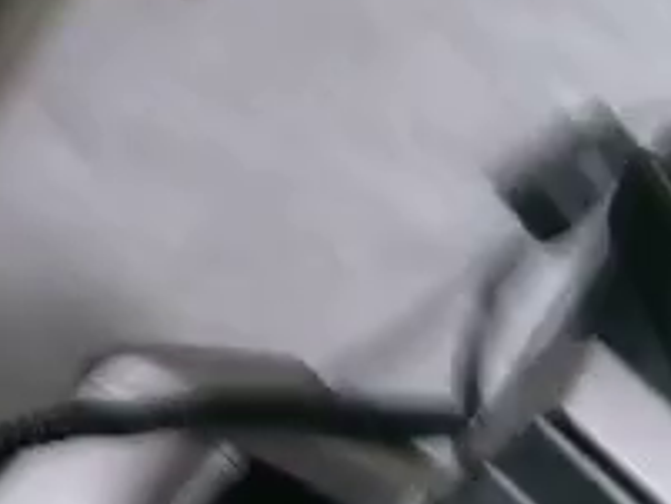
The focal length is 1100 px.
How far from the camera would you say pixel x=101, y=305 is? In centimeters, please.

92.1 cm

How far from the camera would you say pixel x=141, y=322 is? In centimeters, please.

94.0 cm

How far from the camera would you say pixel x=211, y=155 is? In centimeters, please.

105.0 cm

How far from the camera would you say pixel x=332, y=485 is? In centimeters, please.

68.6 cm

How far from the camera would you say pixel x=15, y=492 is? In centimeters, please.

56.9 cm

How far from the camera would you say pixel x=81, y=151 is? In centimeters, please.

96.6 cm

